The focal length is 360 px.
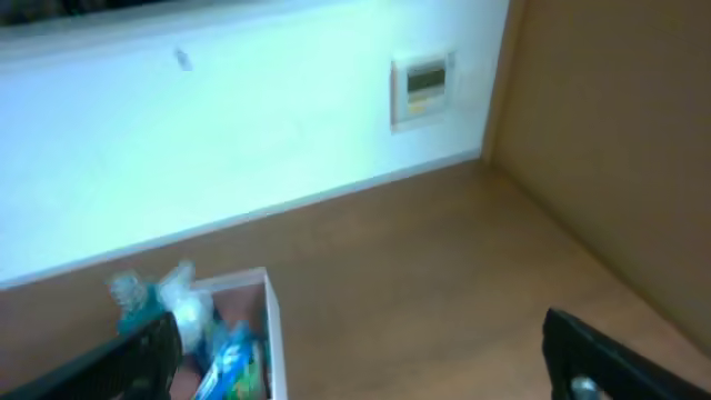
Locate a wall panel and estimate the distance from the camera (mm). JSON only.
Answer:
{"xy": [421, 83], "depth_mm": 694}

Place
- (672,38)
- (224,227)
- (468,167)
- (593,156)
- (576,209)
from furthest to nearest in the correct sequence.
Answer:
(468,167)
(224,227)
(576,209)
(593,156)
(672,38)

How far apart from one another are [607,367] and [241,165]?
687 millimetres

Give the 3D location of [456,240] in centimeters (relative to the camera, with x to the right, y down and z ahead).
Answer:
(19.1, 7.7, 66.2)

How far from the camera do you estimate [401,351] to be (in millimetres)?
515

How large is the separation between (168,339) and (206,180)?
64.5cm

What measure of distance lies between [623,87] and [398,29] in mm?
360

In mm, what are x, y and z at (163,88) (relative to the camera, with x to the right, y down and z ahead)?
(-297, -174, 564)

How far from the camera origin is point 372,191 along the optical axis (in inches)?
30.80

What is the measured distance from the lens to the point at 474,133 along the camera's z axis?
33.56 inches

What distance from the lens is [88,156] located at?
0.587 m

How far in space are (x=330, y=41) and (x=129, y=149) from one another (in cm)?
38.5

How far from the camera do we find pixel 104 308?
0.609 m

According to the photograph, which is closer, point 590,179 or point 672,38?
point 672,38

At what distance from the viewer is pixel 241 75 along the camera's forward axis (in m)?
0.591

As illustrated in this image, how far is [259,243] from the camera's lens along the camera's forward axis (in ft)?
2.271

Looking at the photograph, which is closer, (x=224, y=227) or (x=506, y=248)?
(x=506, y=248)

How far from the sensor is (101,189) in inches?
24.74
